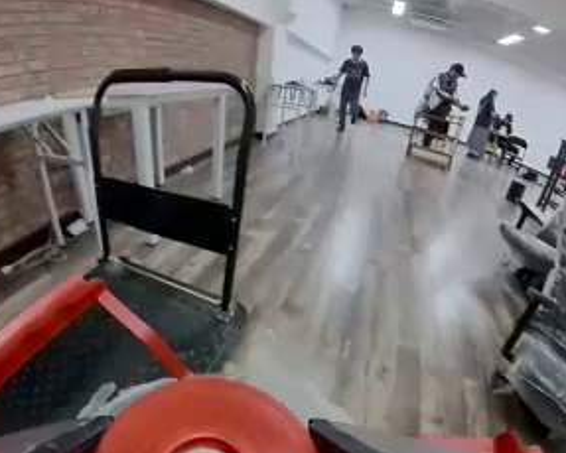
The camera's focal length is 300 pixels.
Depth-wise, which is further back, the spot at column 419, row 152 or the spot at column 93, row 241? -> spot at column 419, row 152
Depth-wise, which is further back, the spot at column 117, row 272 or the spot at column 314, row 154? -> spot at column 314, row 154
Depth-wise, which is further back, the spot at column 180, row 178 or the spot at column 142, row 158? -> spot at column 180, row 178
